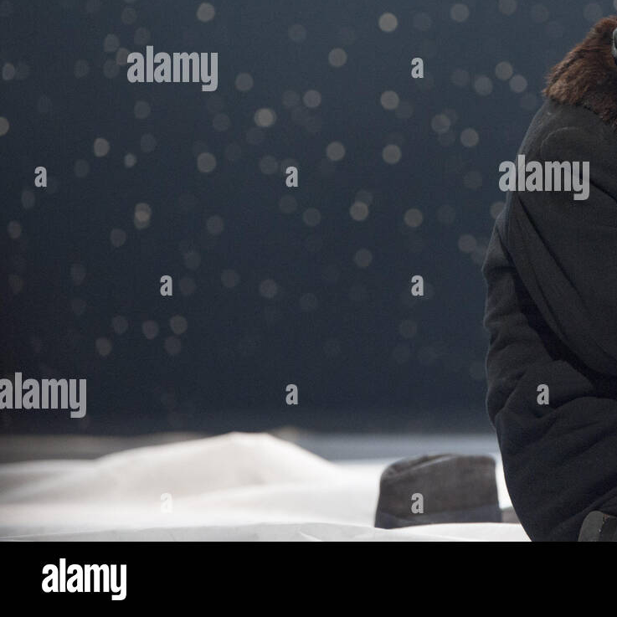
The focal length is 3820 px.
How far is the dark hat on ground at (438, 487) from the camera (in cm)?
582.3
